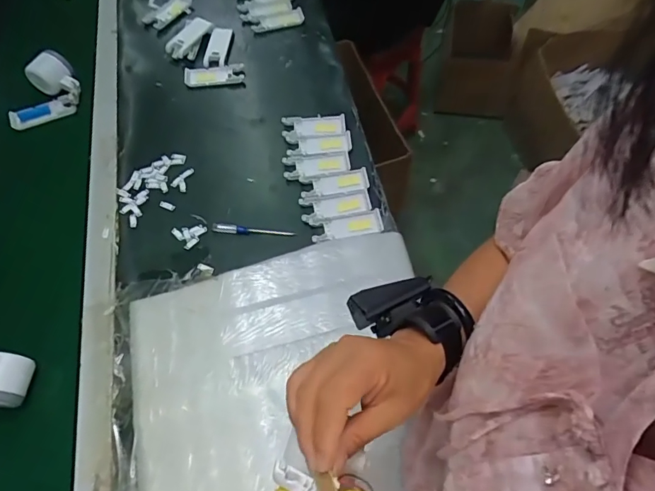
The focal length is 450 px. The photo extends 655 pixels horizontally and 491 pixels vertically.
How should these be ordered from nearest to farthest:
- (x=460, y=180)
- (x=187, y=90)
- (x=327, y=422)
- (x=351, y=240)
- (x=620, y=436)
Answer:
1. (x=620, y=436)
2. (x=327, y=422)
3. (x=351, y=240)
4. (x=187, y=90)
5. (x=460, y=180)

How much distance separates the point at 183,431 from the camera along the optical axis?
1.728ft

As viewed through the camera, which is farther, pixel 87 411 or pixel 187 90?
pixel 187 90

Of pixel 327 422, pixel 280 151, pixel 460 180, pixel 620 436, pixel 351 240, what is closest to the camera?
pixel 620 436

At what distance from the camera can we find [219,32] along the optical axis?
86.2 centimetres

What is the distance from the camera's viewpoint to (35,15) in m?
1.36

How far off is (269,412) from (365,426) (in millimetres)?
270

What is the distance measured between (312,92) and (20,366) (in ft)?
1.88

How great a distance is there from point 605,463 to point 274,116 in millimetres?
662

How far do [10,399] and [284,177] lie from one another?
45.2cm

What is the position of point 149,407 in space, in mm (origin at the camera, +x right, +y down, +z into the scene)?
(-211, 193, 537)

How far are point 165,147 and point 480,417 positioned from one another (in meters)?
0.62

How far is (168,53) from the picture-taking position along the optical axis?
83.5 centimetres

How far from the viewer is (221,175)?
2.346 ft

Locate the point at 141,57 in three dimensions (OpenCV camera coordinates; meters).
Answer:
(-0.340, -0.343, 0.826)

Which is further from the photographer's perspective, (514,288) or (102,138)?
(102,138)

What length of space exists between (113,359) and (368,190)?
1.374 ft

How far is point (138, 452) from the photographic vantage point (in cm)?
51.9

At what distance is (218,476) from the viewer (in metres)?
0.51

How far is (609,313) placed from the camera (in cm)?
24.9

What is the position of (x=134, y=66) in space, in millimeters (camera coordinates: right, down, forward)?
(-351, -326, 823)

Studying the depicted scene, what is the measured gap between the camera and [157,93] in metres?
0.78
